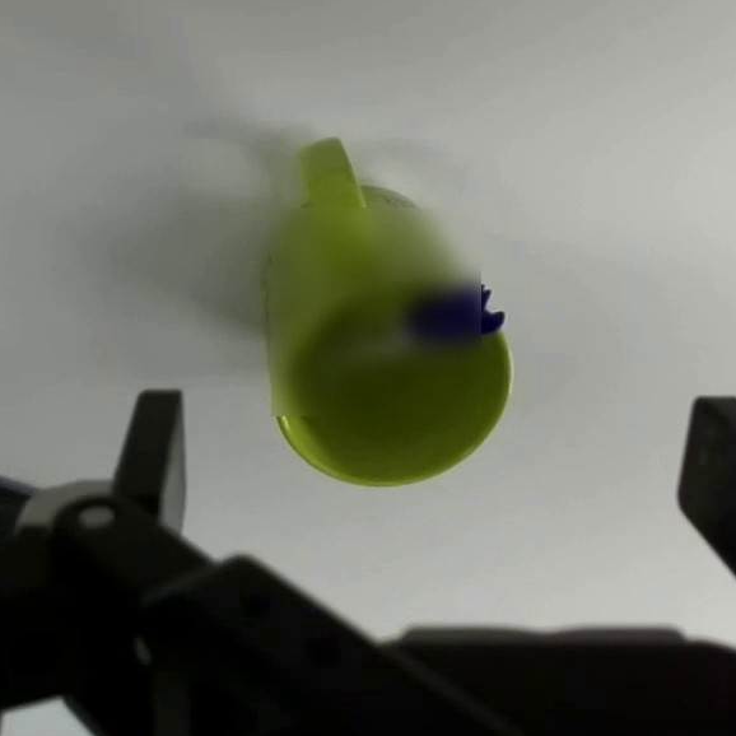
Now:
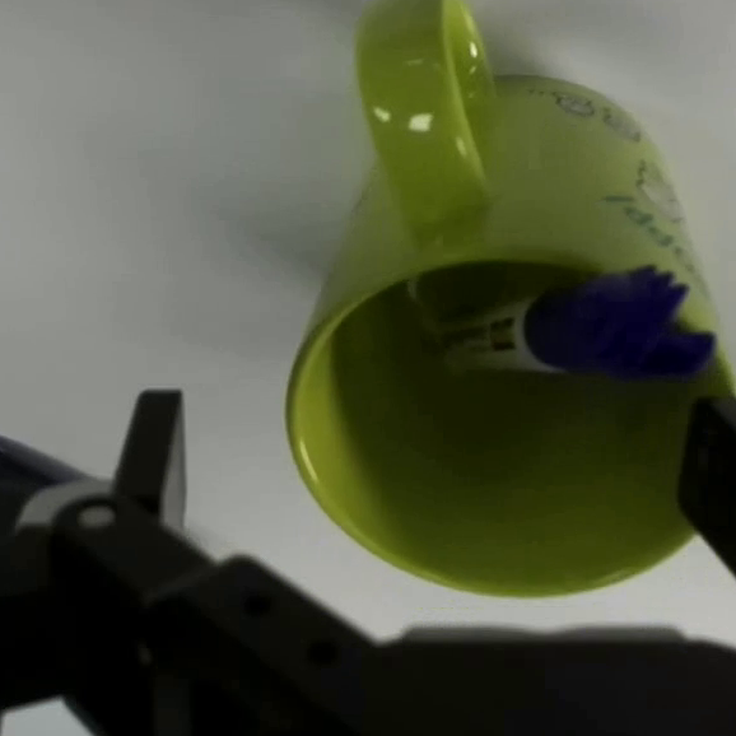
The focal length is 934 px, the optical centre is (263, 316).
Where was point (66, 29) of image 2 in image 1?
[69, 165]
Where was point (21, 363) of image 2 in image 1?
[6, 408]
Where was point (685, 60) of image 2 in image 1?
[453, 174]
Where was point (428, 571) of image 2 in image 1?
[357, 476]
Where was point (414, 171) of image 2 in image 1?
[343, 244]
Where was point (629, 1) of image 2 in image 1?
[421, 142]
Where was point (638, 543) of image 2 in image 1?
[469, 440]
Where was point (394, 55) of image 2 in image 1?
[328, 183]
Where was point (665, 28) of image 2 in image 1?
[441, 157]
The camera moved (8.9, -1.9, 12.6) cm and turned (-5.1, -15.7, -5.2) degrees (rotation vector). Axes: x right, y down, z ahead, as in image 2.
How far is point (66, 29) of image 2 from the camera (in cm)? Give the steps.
In image 1: (69, 165)
Lens distortion: small
With the camera's turn undone = (69, 165) rotated by (5.1, 15.7, 5.2) degrees = (345, 76)
Shift in x = 345 − 66 = 279 px
Pixels from centre = 345 − 263 = 82 px
Depth = (focal length × move right − pixels from centre × move ahead) ÷ shift = (934 × 8.9 − 82 × 12.6) ÷ 279 = (8312.6 − 1033.2) ÷ 279 = 7279.4 ÷ 279 = 26.1 cm
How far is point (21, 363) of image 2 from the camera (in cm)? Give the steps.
In image 1: (6, 408)
Lens distortion: small
With the camera's turn undone = (6, 408) rotated by (5.1, 15.7, 5.2) degrees = (265, 311)
Shift in x = 265 − 21 = 244 px
Pixels from centre = 265 − 263 = 2 px
Depth = (focal length × move right − pixels from centre × move ahead) ÷ shift = (934 × 8.9 − 2 × 12.6) ÷ 244 = (8312.6 − 25.2) ÷ 244 = 8287.4 ÷ 244 = 34.0 cm
